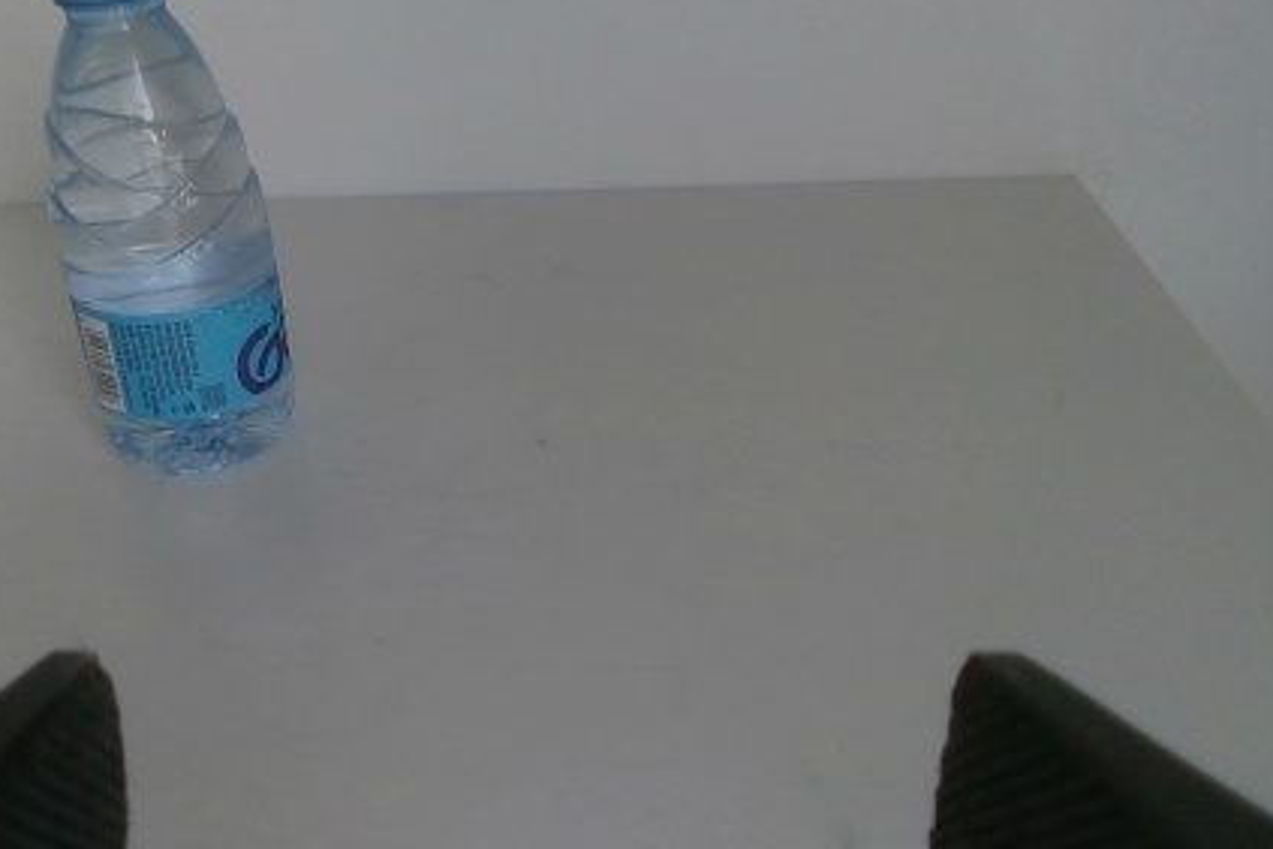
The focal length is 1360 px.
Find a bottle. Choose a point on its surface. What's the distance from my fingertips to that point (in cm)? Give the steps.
Where the fingertips would meet: at (528, 753), depth ≈ 11.9 cm
Bottle: at (157, 215), depth ≈ 38.7 cm
Forward = object depth - fingertip depth = 38.7 - 11.9 = 26.8 cm
Right of the fingertips ≈ -8.9 cm
Down from the fingertips ≈ -8.1 cm
Distance = √(forward² + right² + down²) = √(26.8² + (-8.9)² + (-8.1)²) = 29.4 cm
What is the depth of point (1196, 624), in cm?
35.2
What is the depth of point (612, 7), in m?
0.597
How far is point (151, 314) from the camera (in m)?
0.398
